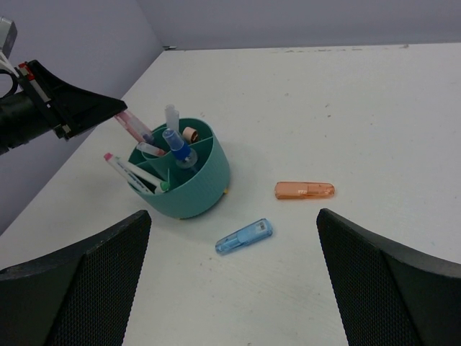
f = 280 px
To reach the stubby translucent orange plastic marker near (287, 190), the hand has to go right.
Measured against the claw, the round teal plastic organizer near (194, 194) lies left.
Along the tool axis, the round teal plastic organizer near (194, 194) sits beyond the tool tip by 155 mm.
